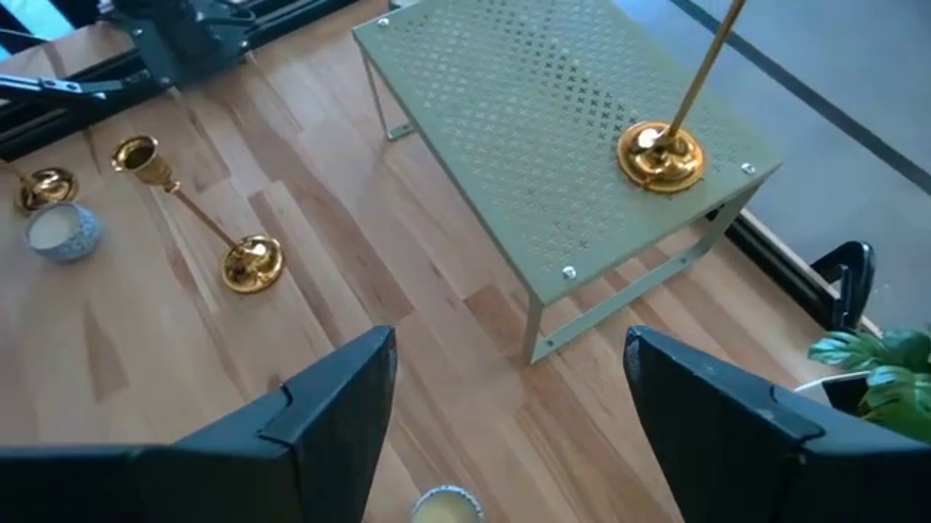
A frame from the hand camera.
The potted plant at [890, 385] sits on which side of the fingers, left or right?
right

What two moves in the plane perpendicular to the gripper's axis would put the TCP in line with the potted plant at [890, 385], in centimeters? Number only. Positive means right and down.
27.5, 13.7

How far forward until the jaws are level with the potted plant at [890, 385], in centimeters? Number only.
17.6

